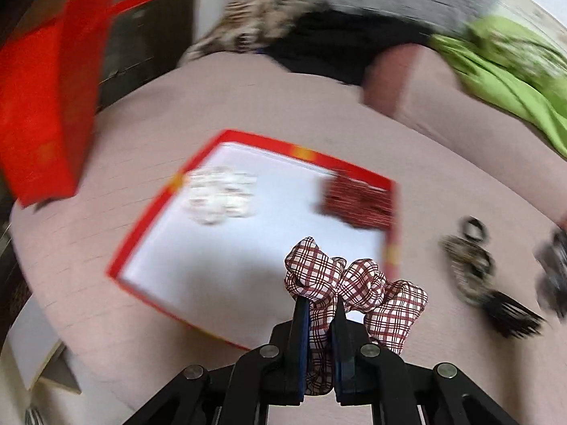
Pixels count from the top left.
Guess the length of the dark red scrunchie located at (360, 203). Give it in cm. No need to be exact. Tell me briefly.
Best guess, 9 cm.
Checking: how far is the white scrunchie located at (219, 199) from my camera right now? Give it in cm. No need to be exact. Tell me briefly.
Estimated at 23 cm.
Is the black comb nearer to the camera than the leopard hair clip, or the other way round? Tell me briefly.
The black comb is nearer the lens.
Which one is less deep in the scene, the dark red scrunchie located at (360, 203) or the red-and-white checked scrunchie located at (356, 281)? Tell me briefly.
The red-and-white checked scrunchie is the nearer one.
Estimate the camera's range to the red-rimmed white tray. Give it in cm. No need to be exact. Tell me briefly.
The red-rimmed white tray sits about 26 cm away.
